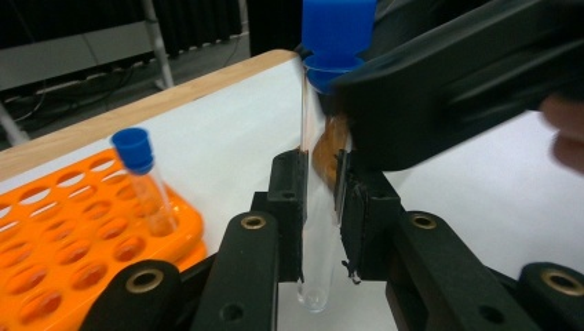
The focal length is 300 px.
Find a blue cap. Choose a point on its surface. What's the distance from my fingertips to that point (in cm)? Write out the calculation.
Where the fingertips would meet: pixel (317, 185), depth ≈ 11.4 cm
Blue cap: pixel (130, 141), depth ≈ 13.8 cm
Ahead = object depth - fingertip depth = 13.8 - 11.4 = 2.4 cm
Right of the fingertips ≈ -8.5 cm
Down from the fingertips ≈ -1.9 cm
Distance = √(ahead² + right² + down²) = √(2.4² + (-8.5)² + (-1.9)²) = 9.0 cm
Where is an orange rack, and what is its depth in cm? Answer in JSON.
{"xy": [76, 235], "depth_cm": 17.8}
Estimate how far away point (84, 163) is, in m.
0.23
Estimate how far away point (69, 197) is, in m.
0.20
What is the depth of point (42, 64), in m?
1.32
